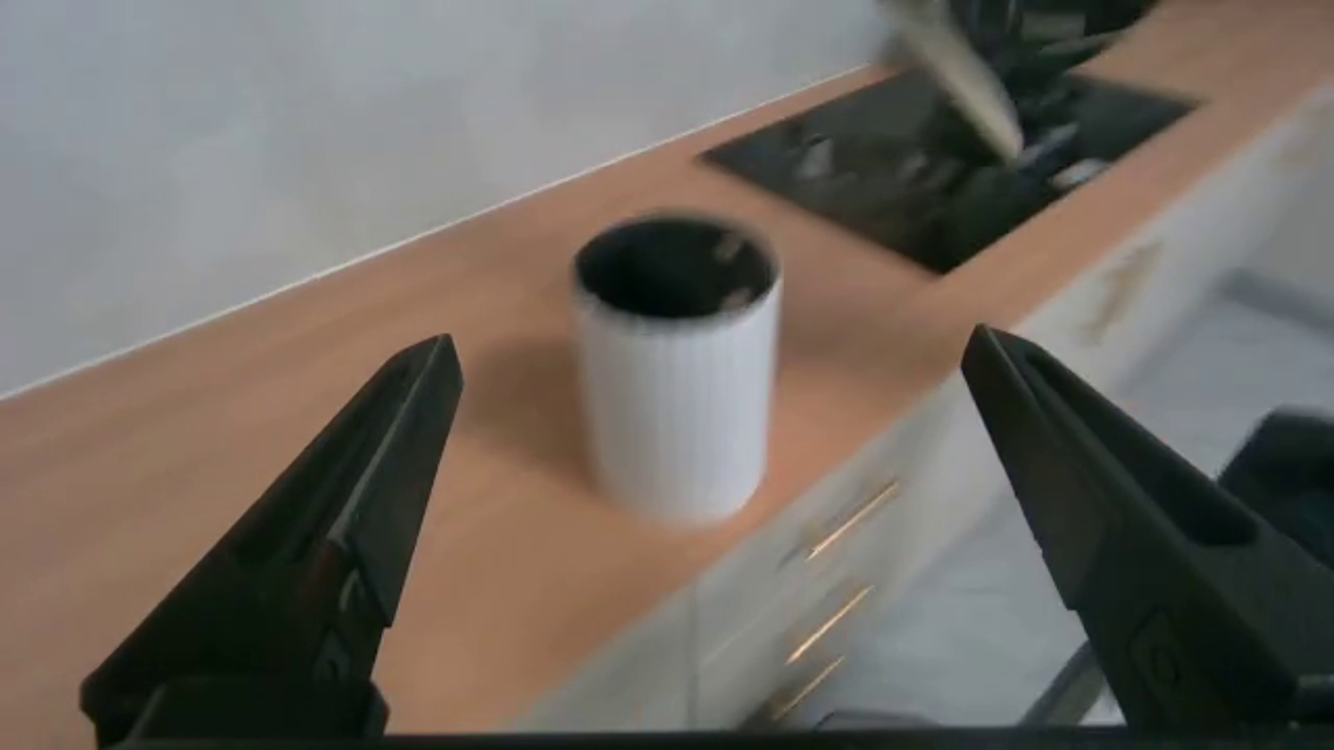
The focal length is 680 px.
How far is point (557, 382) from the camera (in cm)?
65.3
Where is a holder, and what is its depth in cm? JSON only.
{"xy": [678, 365], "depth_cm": 40.4}
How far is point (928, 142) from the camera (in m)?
1.06
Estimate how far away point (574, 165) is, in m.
0.97
